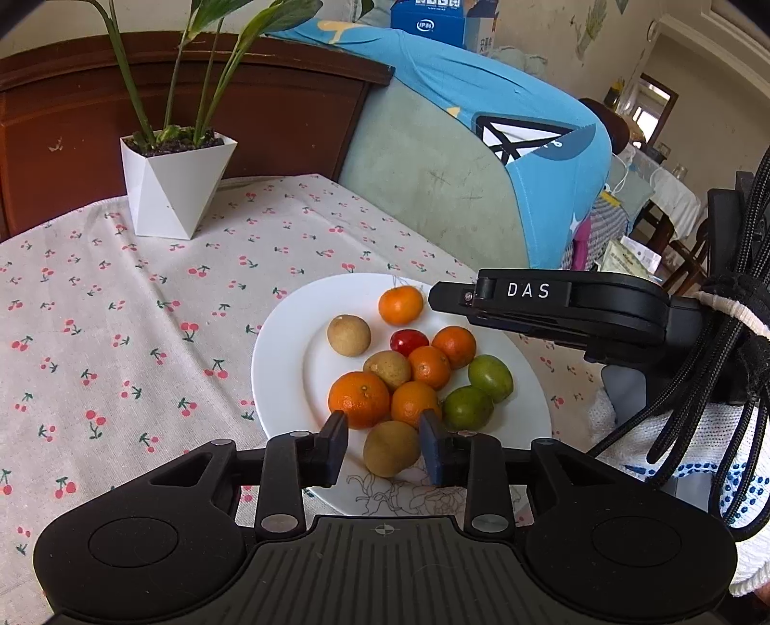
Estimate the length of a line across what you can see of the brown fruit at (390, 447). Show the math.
Actual size ≈ 2.9 cm
Opposite edges: (387, 420), (394, 476)
Apparent size = √((394 - 387)² + (476 - 420)²) = 56 px
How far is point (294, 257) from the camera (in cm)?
29.7
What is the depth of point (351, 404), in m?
0.178
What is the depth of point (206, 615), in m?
0.034
